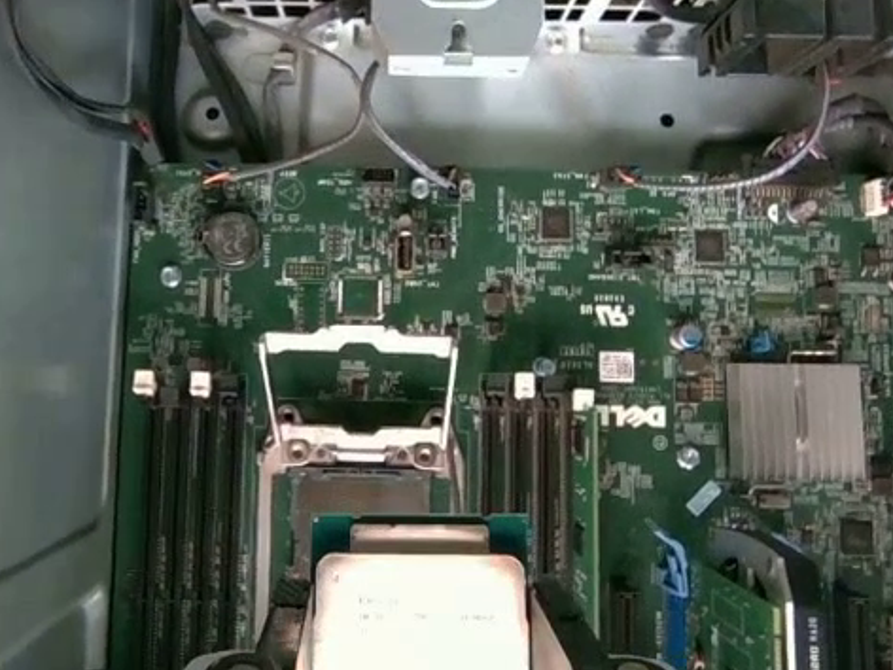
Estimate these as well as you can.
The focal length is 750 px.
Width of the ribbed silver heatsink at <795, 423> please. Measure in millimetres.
around 46 millimeters
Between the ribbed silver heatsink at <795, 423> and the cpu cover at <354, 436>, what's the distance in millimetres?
around 158 millimeters
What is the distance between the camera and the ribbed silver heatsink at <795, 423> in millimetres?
around 265 millimeters
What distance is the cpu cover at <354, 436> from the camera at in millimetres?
around 272 millimeters
